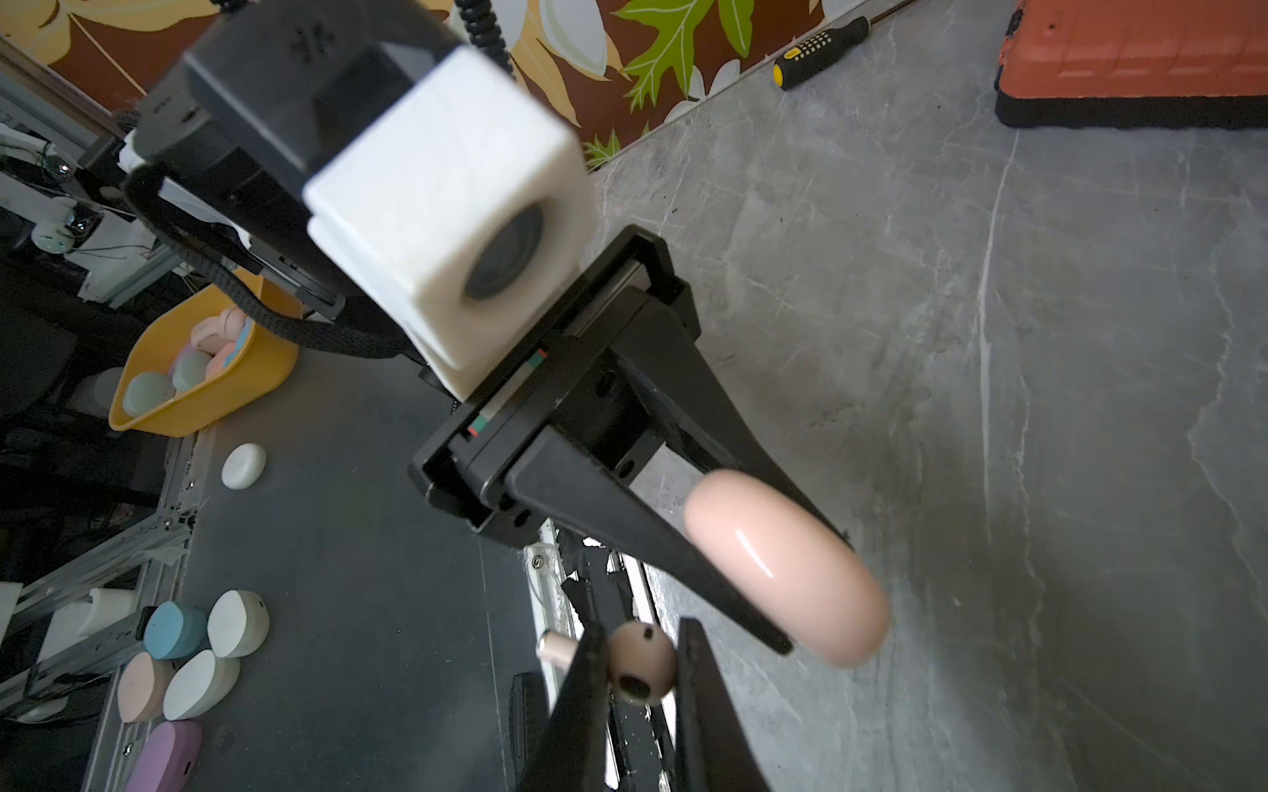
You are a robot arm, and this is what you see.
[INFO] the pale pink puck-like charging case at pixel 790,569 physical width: 2.3 cm.
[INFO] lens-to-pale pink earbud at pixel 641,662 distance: 8.9 cm.
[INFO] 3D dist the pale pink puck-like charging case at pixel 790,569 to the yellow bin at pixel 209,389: 68.9 cm.
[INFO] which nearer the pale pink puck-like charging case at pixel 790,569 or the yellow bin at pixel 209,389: The pale pink puck-like charging case.
